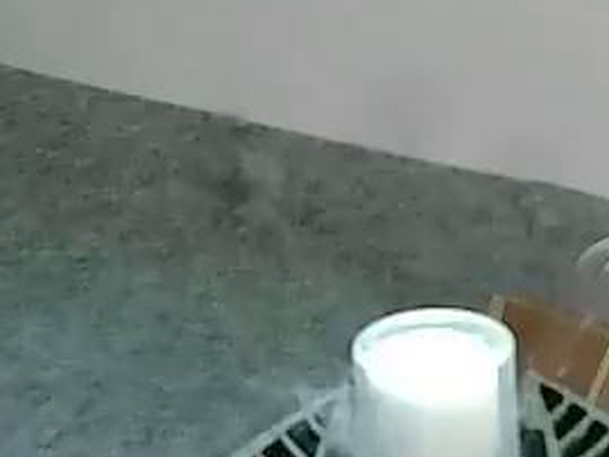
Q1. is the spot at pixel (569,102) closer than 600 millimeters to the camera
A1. yes

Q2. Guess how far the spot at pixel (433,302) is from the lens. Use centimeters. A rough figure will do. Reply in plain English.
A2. In camera coordinates, the spot at pixel (433,302) has a depth of 43 centimeters.

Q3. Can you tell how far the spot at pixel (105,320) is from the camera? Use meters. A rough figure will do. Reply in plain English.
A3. The camera sees the spot at pixel (105,320) at a depth of 0.39 meters.

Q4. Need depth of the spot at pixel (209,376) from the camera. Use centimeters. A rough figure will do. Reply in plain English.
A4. The depth of the spot at pixel (209,376) is 38 centimeters.

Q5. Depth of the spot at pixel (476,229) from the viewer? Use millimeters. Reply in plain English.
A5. The spot at pixel (476,229) lies at roughly 470 millimeters from the camera.

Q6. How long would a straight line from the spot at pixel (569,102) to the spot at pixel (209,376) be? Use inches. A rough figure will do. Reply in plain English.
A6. The segment joining the spot at pixel (569,102) and the spot at pixel (209,376) has a length of 9 inches.

